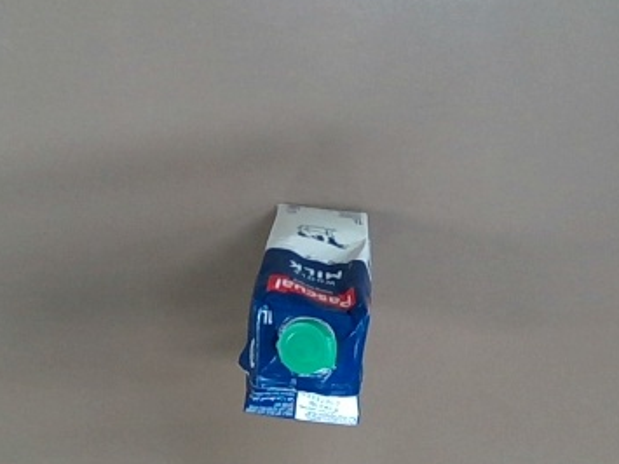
(1) how much deeper in the frame is the spot at pixel x=454, y=388 than the spot at pixel x=326, y=334
Tell me briefly.
Solution: Depth-wise, the spot at pixel x=454, y=388 exceeds the spot at pixel x=326, y=334 by 0.230 m.
